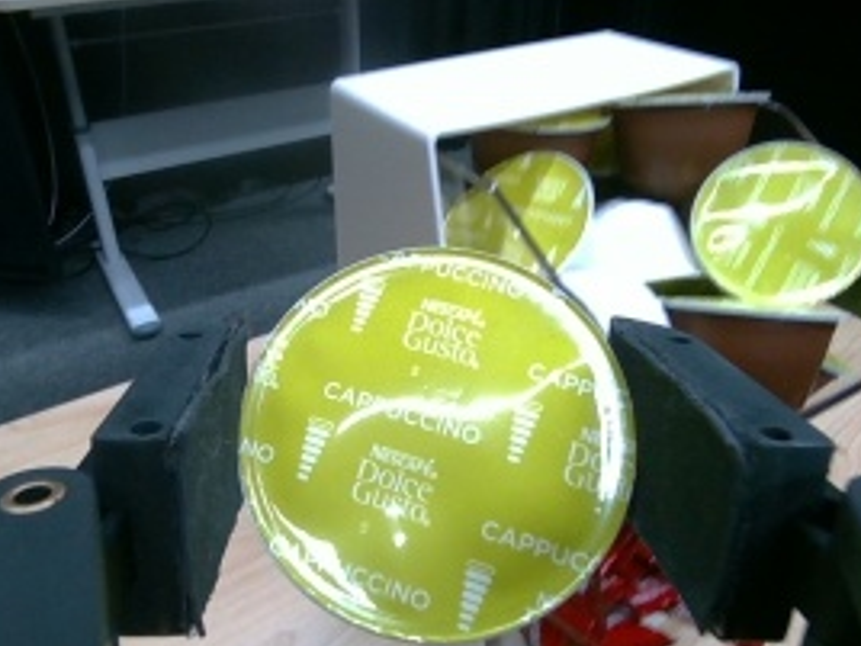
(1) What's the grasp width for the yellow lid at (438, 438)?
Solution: approx. 4.9 cm
